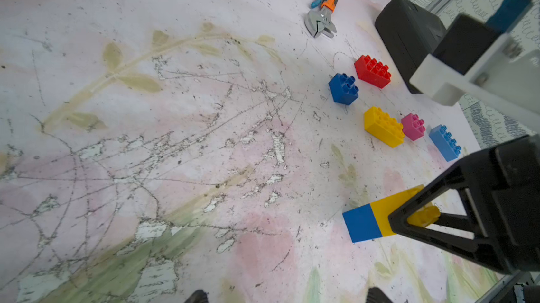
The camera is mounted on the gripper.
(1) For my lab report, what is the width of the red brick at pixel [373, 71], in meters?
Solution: Roughly 0.039 m.
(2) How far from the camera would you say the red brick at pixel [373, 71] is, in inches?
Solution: Estimated at 14.3 in.
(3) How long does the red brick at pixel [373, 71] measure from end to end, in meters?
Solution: Best guess, 0.072 m.
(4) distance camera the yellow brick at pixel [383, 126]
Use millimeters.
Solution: Its depth is about 316 mm.
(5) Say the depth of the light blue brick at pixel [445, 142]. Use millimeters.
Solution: Depth: 423 mm.
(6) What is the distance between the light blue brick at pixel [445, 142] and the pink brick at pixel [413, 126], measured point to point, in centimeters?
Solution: Straight line: 10.7 cm.
